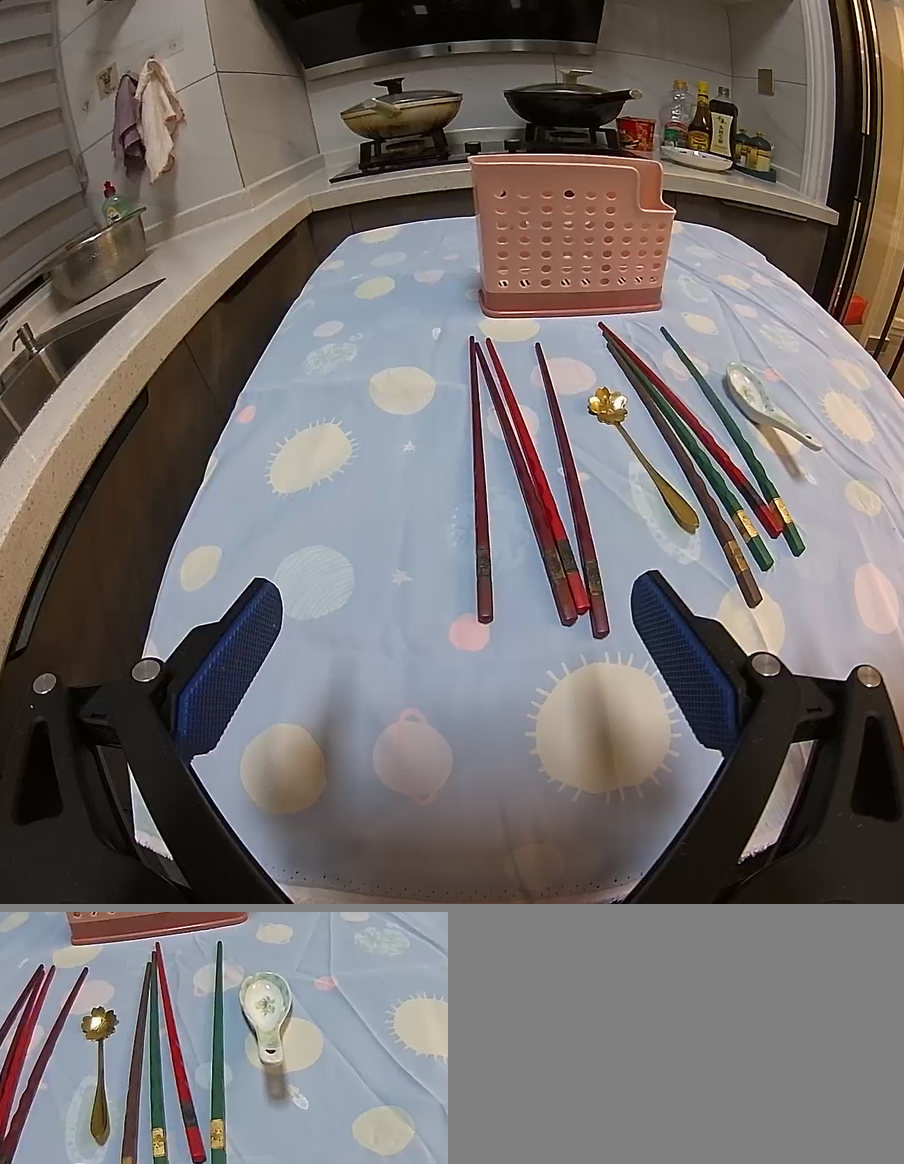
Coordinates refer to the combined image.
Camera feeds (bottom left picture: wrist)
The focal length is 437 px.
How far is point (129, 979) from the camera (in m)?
0.35
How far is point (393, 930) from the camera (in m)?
0.40
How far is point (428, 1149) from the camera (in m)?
0.22
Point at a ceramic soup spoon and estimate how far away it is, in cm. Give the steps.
Position in the image: (267, 1012)
Opposite edges: (248, 1024), (289, 1016)
Apparent span = sqrt((289 - 248)**2 + (1024 - 1016)**2) = 42 px
True span ~ 3.0 cm
Distance from the camera = focal length * true span / apparent span = 437 * 3.0 / 42 = 31.2 cm
